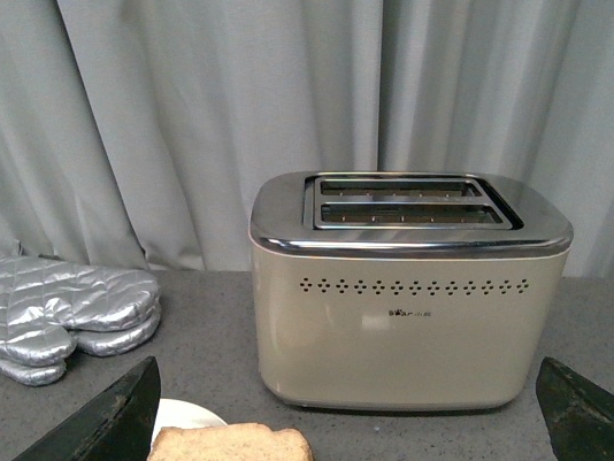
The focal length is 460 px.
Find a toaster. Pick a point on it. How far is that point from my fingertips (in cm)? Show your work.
Where the fingertips would meet: at (337, 369), depth ≈ 10.0 cm
Toaster: at (405, 286), depth ≈ 33.5 cm
Forward = object depth − fingertip depth = 33.5 − 10.0 = 23.5 cm
Right of the fingertips ≈ 6.8 cm
Down from the fingertips ≈ -0.8 cm
Straight-line distance = √(forward² + right² + down²) = √(23.5² + 6.8² + (-0.8)²) = 24.5 cm
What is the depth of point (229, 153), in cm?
56.0
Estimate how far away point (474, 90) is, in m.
0.545
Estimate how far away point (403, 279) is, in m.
0.332
